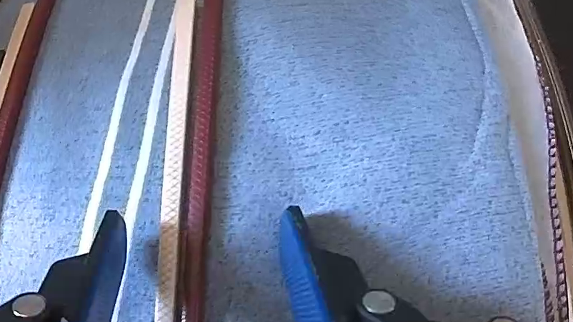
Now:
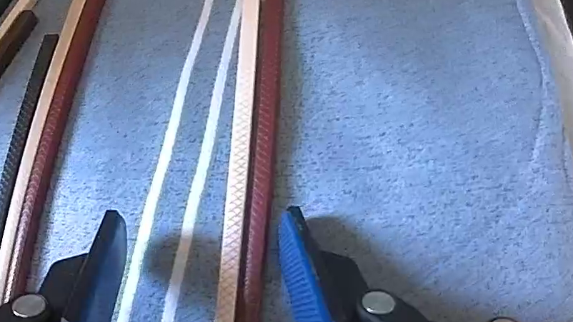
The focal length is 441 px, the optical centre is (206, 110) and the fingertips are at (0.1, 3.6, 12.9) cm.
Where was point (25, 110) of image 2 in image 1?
out of view
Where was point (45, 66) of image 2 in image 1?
out of view
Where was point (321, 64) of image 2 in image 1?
[257, 66]
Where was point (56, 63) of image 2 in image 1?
[2, 78]
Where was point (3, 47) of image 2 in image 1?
out of view
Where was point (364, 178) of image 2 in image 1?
[299, 179]
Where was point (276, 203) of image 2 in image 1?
[214, 204]
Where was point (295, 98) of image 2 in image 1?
[231, 101]
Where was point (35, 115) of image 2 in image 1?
out of view
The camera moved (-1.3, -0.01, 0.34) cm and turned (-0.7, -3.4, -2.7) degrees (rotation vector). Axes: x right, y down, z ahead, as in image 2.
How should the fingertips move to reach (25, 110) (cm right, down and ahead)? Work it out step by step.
Match in image 1: out of view, so can't triangulate
Depth by eye ≈ 16.4 cm
Right of the camera ≈ -7.1 cm
Down from the camera ≈ 0.0 cm
From the fingertips = (right, down, depth) - fingertips = (-7.1, 0.0, 16.4) - (0.1, 3.6, 12.9) = (-7.2, -3.6, 3.5) cm
Between the fingers? no
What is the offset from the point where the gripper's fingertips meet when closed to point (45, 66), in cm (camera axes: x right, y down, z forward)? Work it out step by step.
Match in image 1: out of view, so can't triangulate
Depth by eye ≈ 17.4 cm
Right of the camera ≈ -6.7 cm
Down from the camera ≈ -1.8 cm
From the fingertips = (right, down, depth) - fingertips = (-6.7, -1.8, 17.4) - (0.1, 3.6, 12.9) = (-6.8, -5.4, 4.5) cm
Between the fingers? no
